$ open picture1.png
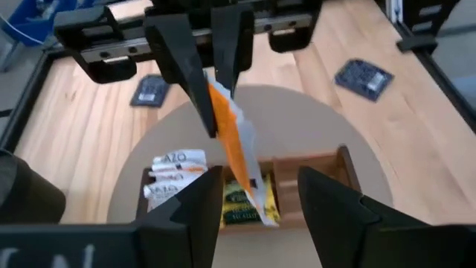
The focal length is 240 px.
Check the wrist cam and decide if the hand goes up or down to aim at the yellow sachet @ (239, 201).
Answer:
Down
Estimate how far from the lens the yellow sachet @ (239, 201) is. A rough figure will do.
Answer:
25 centimetres
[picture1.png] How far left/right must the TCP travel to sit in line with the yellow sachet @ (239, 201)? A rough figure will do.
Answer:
Left: 1 centimetre
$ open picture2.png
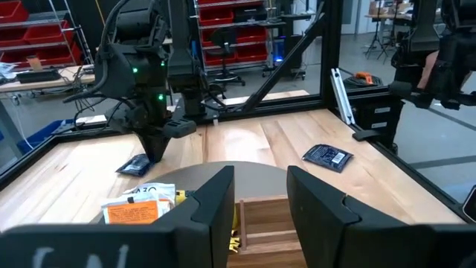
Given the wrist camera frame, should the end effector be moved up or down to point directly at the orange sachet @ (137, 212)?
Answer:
Down
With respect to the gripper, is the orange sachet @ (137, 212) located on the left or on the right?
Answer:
Left
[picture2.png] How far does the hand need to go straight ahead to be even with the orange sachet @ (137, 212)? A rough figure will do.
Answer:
12 centimetres
